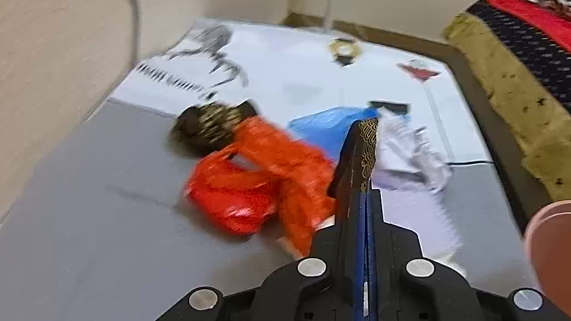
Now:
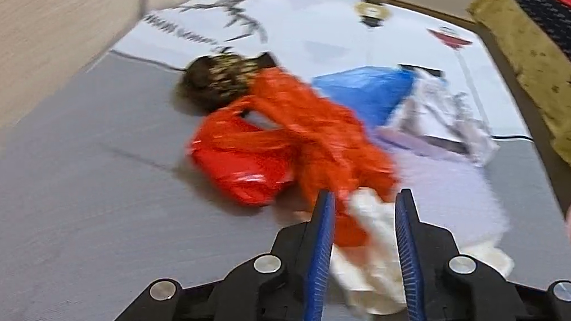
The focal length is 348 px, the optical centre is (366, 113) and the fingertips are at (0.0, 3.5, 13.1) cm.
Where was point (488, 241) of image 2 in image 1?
[443, 256]
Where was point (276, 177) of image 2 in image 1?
[261, 210]
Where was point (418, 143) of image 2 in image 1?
[380, 175]
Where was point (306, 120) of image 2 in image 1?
[282, 161]
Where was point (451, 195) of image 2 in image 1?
[406, 220]
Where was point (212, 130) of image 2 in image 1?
[206, 173]
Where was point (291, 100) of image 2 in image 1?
[269, 145]
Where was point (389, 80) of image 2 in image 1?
[357, 119]
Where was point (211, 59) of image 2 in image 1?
[200, 109]
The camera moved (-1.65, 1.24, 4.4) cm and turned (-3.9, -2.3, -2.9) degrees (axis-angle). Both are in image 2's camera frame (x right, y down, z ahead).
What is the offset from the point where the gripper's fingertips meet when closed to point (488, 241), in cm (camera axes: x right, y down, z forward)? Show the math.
Match in image 1: (443, 256)
Lens distortion: too large to triangulate
Depth by eye ~ 20.7 cm
Right of the camera ~ 8.0 cm
Down from the camera ~ 8.4 cm
Offset = (right, down, depth) - fingertips = (8.0, 8.4, 20.7) - (0.0, 3.5, 13.1) = (8.0, 4.9, 7.6) cm
Between the fingers? no
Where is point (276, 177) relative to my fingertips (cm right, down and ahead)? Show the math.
Match in image 1: (261, 210)
Lens distortion: small
Corrected for the turn = (261, 210) rotated by (3.9, 2.3, 2.9) degrees = (274, 179)
Parallax in x = 274 - 276 = -2 px, too small to triangulate
Depth by eye ~ 21.7 cm
Right of the camera ~ -5.8 cm
Down from the camera ~ 4.1 cm
Offset = (right, down, depth) - fingertips = (-5.8, 4.1, 21.7) - (0.0, 3.5, 13.1) = (-5.8, 0.6, 8.6) cm
Between the fingers? no
